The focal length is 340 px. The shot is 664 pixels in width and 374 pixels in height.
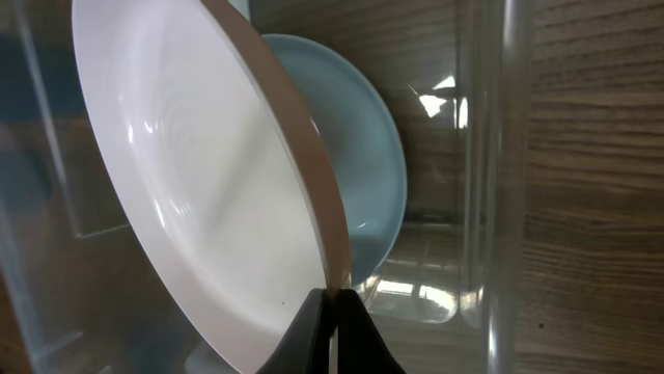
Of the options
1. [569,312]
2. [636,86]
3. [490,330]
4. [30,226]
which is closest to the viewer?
[636,86]

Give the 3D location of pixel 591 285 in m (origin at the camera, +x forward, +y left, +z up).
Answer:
(0.205, -0.162, -0.061)

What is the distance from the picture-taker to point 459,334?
0.806 ft

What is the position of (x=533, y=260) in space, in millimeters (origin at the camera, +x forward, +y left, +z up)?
(215, -132, -48)

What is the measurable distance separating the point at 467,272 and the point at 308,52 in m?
0.185

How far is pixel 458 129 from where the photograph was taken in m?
0.213

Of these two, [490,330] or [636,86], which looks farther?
[490,330]

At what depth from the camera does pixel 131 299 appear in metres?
0.392

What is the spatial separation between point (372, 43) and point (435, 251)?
0.487 ft

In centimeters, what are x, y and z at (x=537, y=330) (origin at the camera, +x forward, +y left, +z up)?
(22.4, -14.0, -9.7)

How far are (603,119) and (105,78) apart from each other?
267 mm

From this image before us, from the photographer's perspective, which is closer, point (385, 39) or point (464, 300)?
point (385, 39)

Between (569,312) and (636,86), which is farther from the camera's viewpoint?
(569,312)

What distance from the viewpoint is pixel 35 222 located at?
0.422 m

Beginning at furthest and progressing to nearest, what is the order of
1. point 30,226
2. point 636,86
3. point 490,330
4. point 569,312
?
point 30,226 > point 490,330 > point 569,312 > point 636,86

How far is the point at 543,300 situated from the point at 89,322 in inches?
20.21

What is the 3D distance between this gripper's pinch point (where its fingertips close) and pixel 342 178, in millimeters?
152

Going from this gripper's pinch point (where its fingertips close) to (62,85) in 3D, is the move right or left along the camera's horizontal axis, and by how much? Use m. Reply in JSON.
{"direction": "left", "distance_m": 0.272}

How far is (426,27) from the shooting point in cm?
20.6

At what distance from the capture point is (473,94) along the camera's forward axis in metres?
0.205

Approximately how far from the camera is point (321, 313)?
3.05 inches

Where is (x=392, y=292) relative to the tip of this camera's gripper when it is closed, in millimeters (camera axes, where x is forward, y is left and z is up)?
(163, -49, -47)

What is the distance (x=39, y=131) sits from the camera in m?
0.373

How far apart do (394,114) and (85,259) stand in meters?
0.410

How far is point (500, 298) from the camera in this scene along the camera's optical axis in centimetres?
22.8

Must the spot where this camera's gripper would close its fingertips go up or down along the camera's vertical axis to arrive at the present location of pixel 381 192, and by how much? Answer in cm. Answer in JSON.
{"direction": "up", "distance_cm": 3.0}

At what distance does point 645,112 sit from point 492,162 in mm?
77
